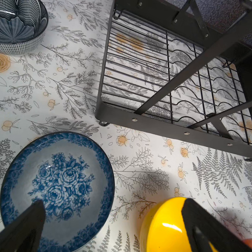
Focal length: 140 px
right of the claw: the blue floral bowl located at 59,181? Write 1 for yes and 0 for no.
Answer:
0
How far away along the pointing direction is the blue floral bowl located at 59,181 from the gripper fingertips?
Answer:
8.1 cm
